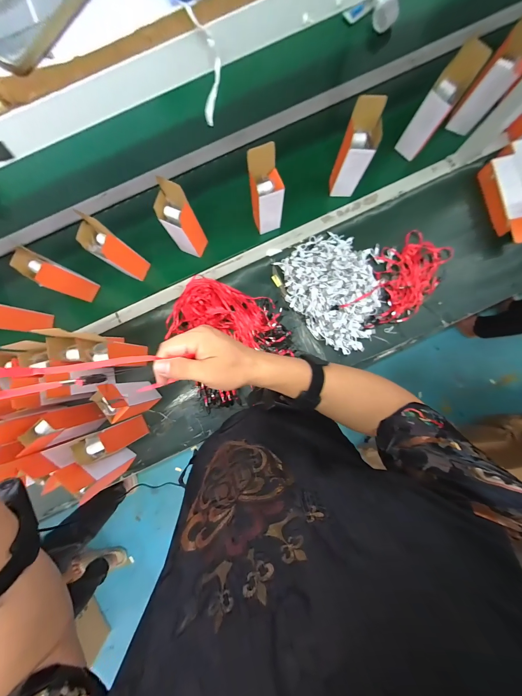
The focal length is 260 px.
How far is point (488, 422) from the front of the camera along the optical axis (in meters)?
1.06

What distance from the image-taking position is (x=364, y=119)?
1.948ft

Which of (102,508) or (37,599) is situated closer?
(37,599)

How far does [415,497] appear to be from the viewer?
22.8cm

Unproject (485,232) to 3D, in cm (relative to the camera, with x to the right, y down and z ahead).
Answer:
(65.5, -33.7, 76.9)

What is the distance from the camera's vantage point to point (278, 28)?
0.927 feet

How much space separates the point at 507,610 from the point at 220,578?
0.666 ft

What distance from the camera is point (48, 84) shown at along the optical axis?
24.7cm

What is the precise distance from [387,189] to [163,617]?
1.01 meters

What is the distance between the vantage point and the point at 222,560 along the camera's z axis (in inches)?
9.63

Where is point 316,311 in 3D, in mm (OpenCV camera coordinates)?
(154, -100, 730)

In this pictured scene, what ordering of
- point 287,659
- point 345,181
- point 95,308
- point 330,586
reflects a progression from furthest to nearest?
point 95,308 > point 345,181 > point 330,586 > point 287,659

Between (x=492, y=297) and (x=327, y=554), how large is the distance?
0.97 meters

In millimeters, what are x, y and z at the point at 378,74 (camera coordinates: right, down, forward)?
(342, -792, 766)

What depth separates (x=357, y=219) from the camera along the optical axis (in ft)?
2.56

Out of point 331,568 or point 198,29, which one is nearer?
point 331,568

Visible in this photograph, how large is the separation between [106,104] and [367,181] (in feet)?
2.80

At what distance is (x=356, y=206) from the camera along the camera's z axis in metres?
0.78

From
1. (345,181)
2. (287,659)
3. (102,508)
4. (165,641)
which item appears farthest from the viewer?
(102,508)

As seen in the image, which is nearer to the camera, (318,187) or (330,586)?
(330,586)

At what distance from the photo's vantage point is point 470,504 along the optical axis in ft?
0.71

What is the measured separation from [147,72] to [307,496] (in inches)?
18.15

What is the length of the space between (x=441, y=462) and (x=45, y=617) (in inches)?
17.24
